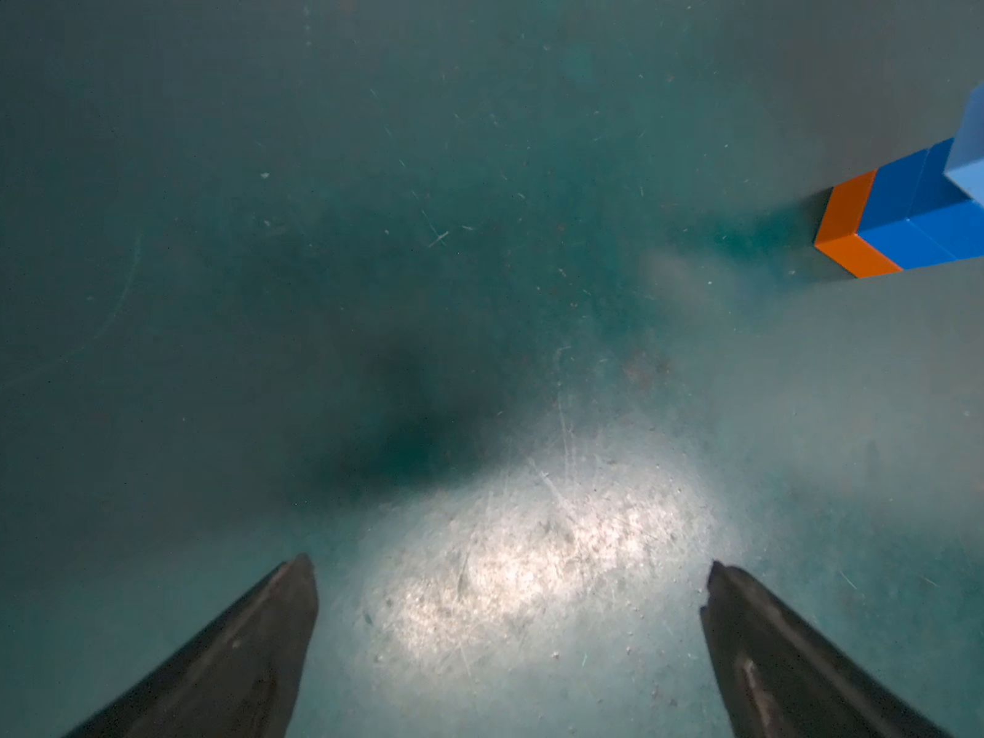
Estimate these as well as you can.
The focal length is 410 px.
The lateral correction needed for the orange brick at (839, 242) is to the right.
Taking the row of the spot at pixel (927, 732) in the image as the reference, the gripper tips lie above it.
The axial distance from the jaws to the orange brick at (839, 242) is 12.1 cm.
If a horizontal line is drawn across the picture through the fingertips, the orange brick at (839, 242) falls above it.
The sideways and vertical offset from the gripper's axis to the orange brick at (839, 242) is 14.3 cm to the right and 4.9 cm up.
